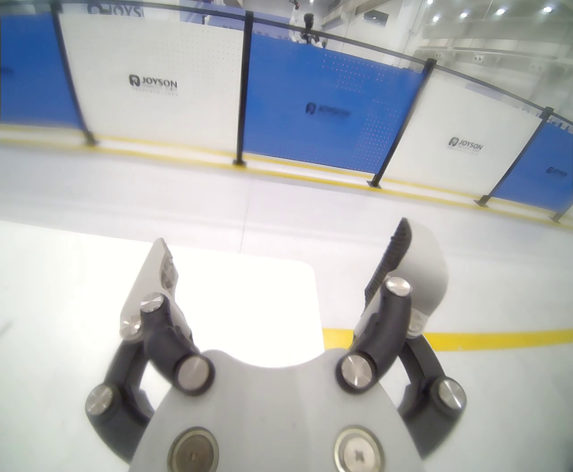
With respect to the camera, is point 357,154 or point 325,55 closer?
point 325,55

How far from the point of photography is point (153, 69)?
159.1 centimetres

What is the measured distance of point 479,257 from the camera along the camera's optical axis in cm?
163.5

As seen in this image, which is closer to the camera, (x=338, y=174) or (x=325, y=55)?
(x=325, y=55)

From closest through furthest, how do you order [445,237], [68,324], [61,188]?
1. [68,324]
2. [61,188]
3. [445,237]

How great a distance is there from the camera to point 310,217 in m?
1.640

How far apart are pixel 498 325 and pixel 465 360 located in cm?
41.7

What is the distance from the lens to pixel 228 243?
132.8cm

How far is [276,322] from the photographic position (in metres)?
0.380

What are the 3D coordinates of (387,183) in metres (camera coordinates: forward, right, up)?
(2.274, 1.124, 0.423)

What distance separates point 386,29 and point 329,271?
187.1 centimetres

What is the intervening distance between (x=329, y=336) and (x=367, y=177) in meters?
1.742

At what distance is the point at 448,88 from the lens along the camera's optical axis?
172.2 centimetres

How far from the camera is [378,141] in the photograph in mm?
2002

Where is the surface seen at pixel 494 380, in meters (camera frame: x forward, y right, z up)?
(0.968, 1.082, -0.807)

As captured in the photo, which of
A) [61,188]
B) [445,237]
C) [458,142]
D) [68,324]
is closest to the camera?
[68,324]

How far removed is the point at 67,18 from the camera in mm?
1319

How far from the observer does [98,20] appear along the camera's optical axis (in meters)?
1.355

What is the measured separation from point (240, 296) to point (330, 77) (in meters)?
1.874

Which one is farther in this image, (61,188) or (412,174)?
(412,174)

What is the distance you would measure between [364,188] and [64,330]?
218.3 centimetres

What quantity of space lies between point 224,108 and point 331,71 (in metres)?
0.912

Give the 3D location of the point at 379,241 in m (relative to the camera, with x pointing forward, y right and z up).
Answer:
(1.571, 0.717, -0.135)
